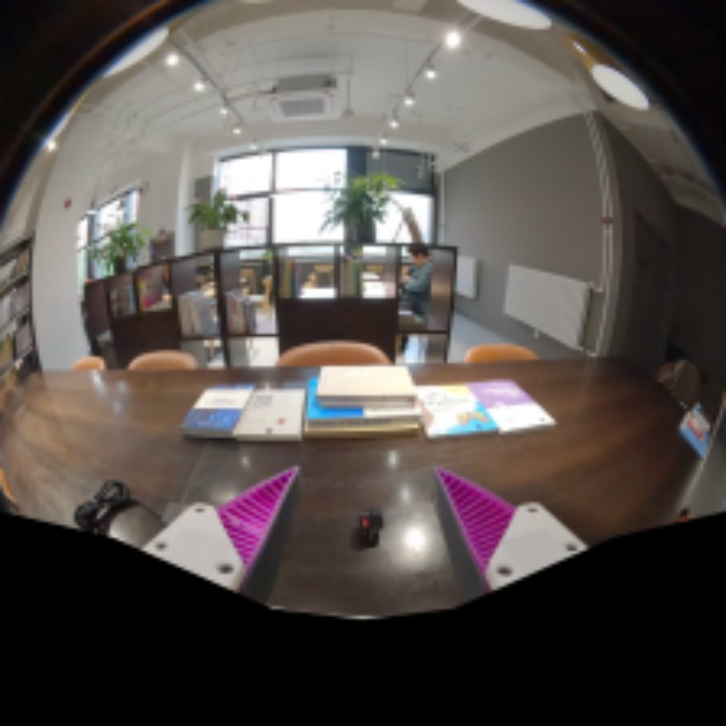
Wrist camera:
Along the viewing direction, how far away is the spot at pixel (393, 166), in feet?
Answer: 17.5
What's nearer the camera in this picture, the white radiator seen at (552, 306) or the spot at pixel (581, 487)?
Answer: spot at pixel (581, 487)
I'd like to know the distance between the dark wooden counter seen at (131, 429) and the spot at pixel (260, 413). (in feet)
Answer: 1.4
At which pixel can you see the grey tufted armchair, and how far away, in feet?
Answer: Not in frame
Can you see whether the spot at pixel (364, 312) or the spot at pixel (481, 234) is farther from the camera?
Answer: spot at pixel (481, 234)
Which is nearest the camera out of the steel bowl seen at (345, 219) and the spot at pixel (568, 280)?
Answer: Steel bowl not found
